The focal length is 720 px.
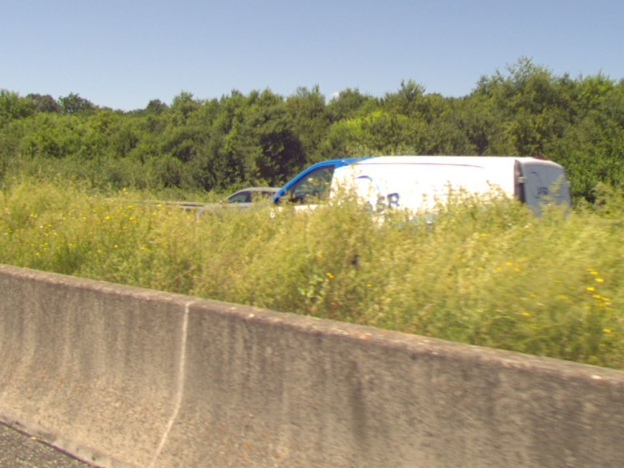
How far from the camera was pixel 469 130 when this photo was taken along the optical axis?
174 ft

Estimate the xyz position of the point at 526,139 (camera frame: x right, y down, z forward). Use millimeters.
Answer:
(15655, -6826, 52453)

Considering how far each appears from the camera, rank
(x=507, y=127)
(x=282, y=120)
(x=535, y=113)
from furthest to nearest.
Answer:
(x=282, y=120), (x=535, y=113), (x=507, y=127)

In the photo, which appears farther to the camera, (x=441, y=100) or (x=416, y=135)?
(x=441, y=100)

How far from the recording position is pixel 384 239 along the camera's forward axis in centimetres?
405

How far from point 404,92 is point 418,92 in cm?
162

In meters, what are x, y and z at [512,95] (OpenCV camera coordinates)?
(16.55, -11.18, 58.91)

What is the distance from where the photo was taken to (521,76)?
2300 inches

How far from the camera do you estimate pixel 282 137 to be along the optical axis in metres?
78.1

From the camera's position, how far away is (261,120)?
78046mm

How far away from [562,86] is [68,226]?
6072 centimetres

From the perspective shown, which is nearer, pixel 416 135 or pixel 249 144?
pixel 416 135

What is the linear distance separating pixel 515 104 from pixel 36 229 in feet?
181

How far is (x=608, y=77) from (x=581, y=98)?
3.34m

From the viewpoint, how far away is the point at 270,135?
76759mm

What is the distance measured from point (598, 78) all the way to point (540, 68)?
5.20m

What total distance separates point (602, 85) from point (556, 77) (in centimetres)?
368

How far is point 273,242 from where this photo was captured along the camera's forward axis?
587 cm

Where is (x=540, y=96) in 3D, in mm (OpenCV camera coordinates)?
(19059, -11158, 59432)

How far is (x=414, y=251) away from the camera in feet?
13.9

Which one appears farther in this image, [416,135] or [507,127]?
[507,127]

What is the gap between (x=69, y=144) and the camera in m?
78.0

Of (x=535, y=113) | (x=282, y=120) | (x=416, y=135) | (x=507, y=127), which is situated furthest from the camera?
(x=282, y=120)
